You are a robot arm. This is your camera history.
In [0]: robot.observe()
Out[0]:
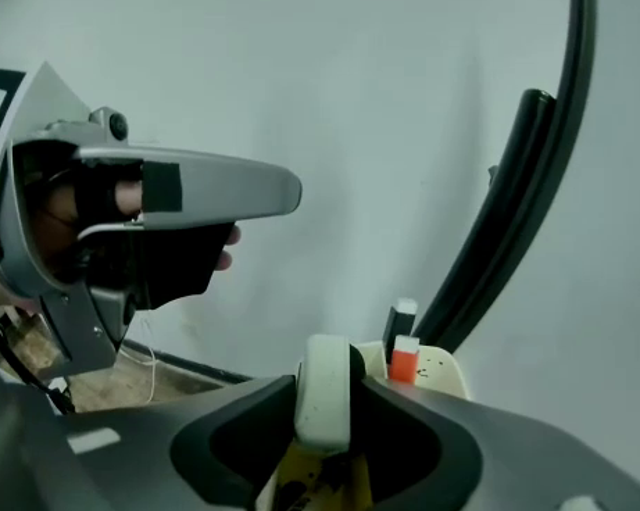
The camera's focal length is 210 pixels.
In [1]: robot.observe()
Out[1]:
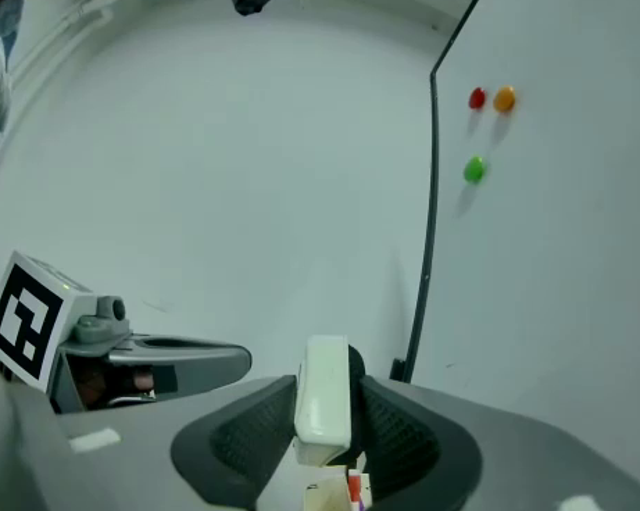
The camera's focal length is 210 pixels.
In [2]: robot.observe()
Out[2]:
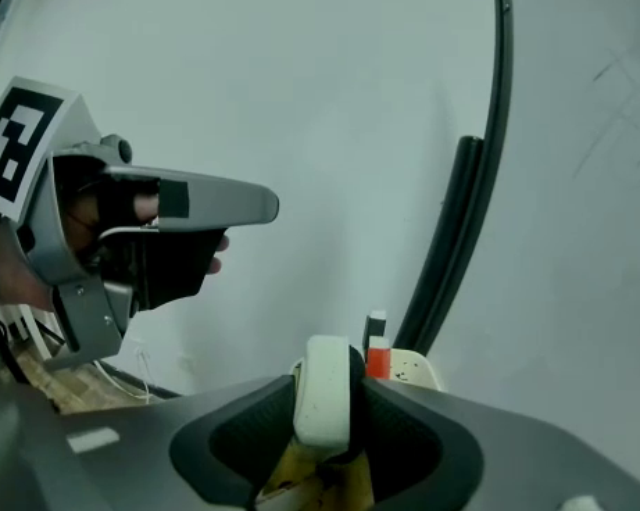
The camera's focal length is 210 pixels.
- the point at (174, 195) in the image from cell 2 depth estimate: 10 centimeters
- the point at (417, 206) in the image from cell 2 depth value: 47 centimeters
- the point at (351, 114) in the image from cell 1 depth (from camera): 81 centimeters
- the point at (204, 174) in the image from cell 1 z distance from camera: 68 centimeters
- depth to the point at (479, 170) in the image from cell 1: 17 centimeters
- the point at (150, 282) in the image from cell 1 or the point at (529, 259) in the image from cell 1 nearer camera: the point at (529, 259) in the image from cell 1
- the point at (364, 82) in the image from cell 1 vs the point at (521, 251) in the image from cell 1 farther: the point at (364, 82) in the image from cell 1
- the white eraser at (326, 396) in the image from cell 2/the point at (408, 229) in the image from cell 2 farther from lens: the point at (408, 229) in the image from cell 2
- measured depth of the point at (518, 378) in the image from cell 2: 6 centimeters
